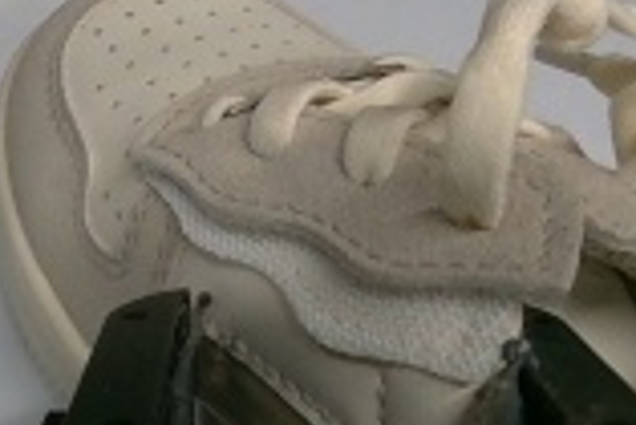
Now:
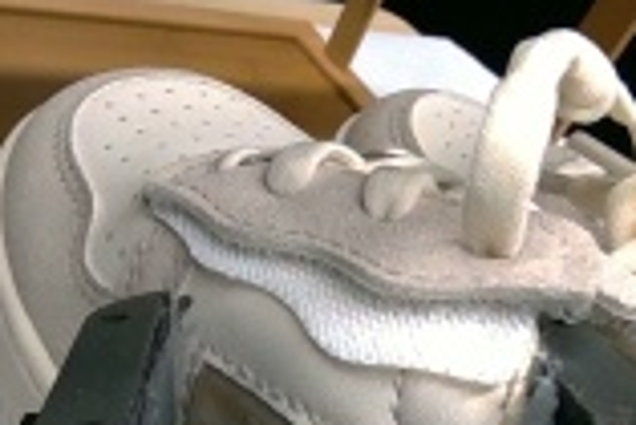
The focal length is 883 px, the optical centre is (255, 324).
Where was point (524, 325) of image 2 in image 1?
moved
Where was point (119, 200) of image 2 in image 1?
moved
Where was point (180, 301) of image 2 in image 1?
moved
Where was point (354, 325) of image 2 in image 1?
moved
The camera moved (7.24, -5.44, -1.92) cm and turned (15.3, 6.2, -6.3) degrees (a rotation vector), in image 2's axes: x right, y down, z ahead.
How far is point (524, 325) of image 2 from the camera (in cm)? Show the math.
In image 1: it moved, so can't triangulate
Depth ~ 9.1 cm
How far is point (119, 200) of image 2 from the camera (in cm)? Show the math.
In image 1: it moved, so can't triangulate
Depth ~ 12.6 cm
